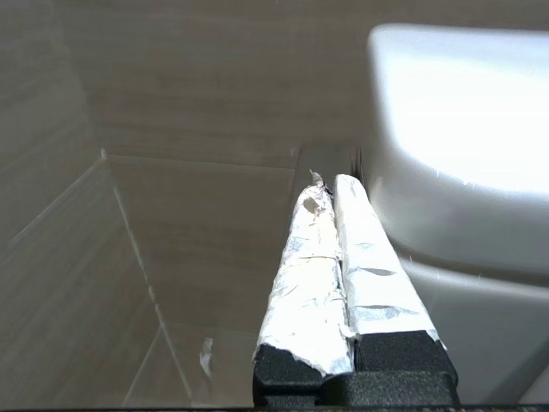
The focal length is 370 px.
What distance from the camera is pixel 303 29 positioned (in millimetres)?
297

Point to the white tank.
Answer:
[501, 143]

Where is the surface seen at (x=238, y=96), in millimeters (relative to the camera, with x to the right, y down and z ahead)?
(-32, -99, 339)

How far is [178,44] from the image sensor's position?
0.32m

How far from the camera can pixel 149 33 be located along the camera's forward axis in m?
0.31

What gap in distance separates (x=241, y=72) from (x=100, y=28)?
12.1 cm

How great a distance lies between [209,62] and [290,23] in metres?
0.08

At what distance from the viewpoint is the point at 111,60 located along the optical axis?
1.096 feet

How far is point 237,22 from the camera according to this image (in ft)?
0.98

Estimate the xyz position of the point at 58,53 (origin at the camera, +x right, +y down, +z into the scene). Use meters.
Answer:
(-0.192, -0.136, 0.341)

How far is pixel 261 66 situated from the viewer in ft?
1.05

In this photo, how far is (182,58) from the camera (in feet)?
1.06

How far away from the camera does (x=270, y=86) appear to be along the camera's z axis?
33.3 centimetres
